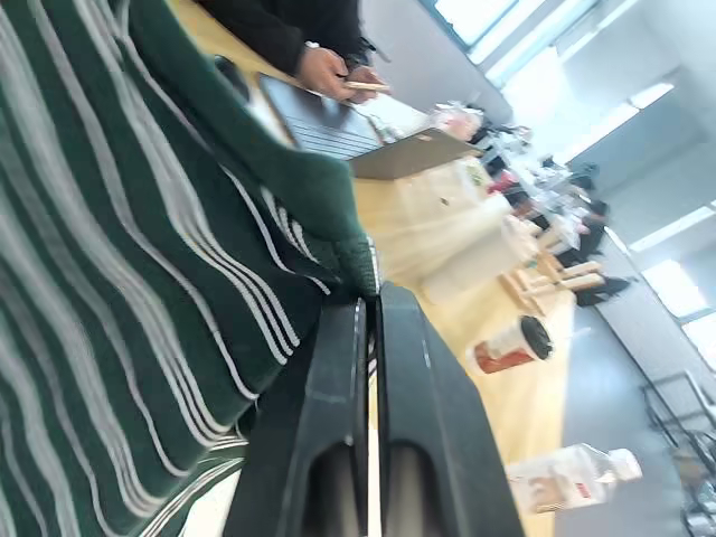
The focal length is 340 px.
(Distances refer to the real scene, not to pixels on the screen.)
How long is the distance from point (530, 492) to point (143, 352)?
48.8 centimetres

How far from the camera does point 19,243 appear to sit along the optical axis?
108mm

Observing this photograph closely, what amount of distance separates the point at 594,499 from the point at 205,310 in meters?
0.49

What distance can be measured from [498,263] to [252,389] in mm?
509

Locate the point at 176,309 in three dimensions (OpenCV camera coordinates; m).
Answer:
(-0.056, 0.008, 0.102)

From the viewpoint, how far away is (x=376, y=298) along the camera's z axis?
0.08m

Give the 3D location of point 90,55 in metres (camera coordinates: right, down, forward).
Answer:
(-0.072, -0.060, 0.088)

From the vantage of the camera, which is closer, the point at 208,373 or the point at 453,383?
the point at 453,383

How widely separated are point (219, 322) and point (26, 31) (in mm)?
92

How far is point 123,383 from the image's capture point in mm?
108

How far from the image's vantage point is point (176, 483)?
0.354ft

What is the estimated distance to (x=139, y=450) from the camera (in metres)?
0.11

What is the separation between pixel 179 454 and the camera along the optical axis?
0.347 feet

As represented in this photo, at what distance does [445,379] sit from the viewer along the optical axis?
6.2 centimetres

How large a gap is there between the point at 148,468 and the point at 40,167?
0.318ft

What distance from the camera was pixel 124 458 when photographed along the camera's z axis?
0.11m

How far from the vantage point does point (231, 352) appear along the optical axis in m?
0.10

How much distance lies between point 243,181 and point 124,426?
8.8 cm

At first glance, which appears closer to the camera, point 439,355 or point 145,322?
point 439,355

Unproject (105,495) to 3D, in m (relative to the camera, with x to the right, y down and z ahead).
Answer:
(-0.086, 0.070, 0.112)

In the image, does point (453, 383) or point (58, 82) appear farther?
point (58, 82)
